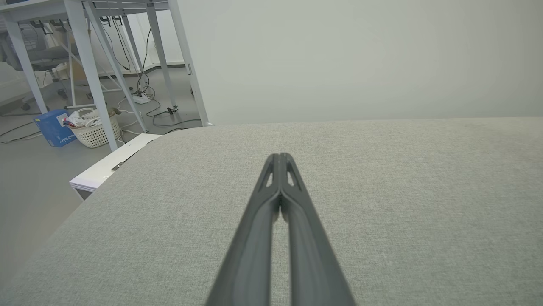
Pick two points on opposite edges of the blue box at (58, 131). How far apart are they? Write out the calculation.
Real size ≈ 21.8 cm
Edges: (48, 111), (65, 144)
Size in the image = sqrt((65 - 48)^2 + (144 - 111)^2) = 37 px
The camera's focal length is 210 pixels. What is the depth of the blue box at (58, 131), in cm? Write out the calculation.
Depth = focal length * real size / size in the image = 210 * 21.8 / 37 = 123.7 cm
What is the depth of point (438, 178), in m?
0.274
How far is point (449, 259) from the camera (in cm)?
19.2
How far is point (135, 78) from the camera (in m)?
2.567
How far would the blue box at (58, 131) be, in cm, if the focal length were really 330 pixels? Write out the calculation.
Depth = focal length * real size / size in the image = 330 * 21.8 / 37 = 194.4 cm
